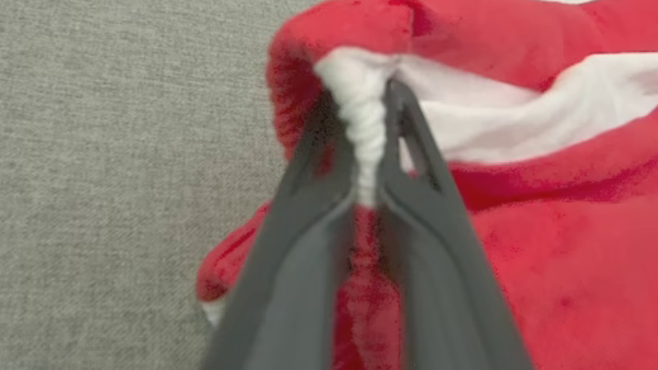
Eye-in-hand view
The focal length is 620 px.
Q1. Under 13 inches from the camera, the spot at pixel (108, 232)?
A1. Yes.

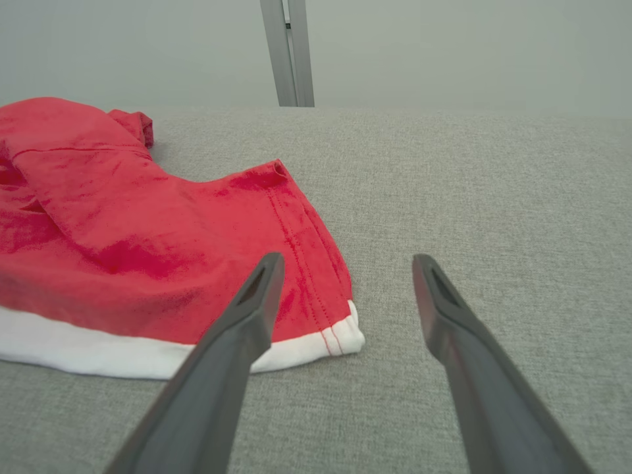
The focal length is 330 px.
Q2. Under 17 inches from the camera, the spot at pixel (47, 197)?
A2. Yes.

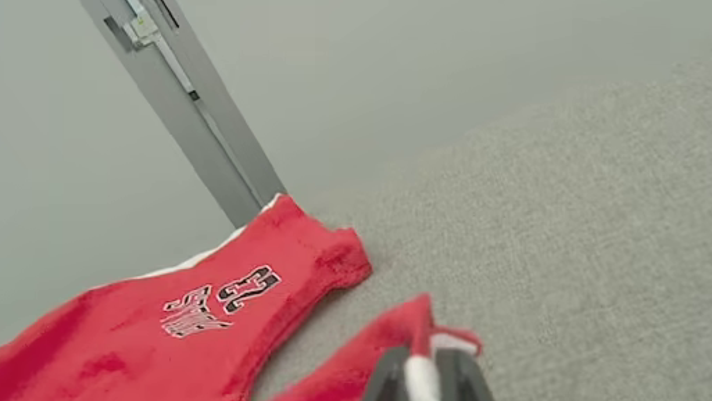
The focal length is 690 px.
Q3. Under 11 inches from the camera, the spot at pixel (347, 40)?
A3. No.

